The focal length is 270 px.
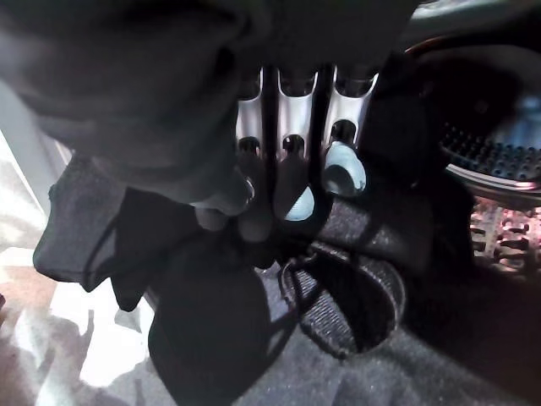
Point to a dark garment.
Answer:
(204, 339)

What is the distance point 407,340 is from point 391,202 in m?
0.056

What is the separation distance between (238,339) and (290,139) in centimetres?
8.8

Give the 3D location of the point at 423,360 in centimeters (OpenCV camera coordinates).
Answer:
(6.6, 5.8, 10.6)

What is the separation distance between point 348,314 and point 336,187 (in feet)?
0.177

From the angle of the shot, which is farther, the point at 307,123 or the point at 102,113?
the point at 307,123

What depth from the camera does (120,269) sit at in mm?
127

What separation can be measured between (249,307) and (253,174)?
60mm

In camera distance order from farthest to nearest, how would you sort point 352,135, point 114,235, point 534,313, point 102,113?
point 534,313
point 114,235
point 352,135
point 102,113

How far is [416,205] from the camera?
4.17 inches

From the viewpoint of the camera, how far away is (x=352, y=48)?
0.068m

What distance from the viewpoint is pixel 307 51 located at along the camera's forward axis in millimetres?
68

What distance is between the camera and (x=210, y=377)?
118mm

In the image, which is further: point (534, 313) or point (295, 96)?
point (534, 313)

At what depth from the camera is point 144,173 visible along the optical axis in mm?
65

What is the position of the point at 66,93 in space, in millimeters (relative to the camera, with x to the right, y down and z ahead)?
(-31, -20, 44)

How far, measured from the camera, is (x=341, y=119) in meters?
0.093

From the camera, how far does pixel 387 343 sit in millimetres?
109
